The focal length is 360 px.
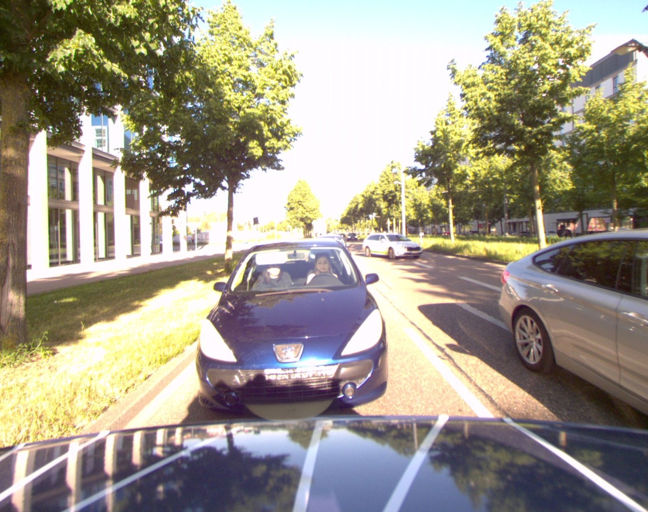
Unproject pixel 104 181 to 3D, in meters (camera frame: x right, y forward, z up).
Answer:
(-18.07, 29.30, 6.20)

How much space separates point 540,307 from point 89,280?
15.9 metres

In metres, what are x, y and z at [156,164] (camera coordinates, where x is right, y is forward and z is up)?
(-5.99, 12.75, 3.31)

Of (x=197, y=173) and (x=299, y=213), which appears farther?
(x=299, y=213)

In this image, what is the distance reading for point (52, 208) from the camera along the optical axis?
21691mm

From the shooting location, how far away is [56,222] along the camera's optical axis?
22299 millimetres

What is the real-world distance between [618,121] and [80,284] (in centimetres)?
3088

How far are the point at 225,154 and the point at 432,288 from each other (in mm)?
9440

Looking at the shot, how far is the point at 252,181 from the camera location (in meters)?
15.5

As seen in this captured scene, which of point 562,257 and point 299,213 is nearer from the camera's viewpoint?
point 562,257

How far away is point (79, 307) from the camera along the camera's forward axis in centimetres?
864

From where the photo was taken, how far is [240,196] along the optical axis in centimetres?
1457

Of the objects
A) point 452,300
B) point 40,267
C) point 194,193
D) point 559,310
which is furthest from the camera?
point 40,267

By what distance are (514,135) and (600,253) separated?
1214 centimetres

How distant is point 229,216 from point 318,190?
51284 mm

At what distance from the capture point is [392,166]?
4374cm

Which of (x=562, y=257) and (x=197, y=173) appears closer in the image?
(x=562, y=257)

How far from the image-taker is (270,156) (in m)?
14.6

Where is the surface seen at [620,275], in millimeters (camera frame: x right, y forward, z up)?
(2358, 2905, -150)

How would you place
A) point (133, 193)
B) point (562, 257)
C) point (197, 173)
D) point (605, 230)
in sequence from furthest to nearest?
point (605, 230)
point (133, 193)
point (197, 173)
point (562, 257)

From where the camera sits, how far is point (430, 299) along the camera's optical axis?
8.86m

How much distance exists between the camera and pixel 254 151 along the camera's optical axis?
1272 centimetres

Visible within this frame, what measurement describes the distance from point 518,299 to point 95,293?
1085 centimetres
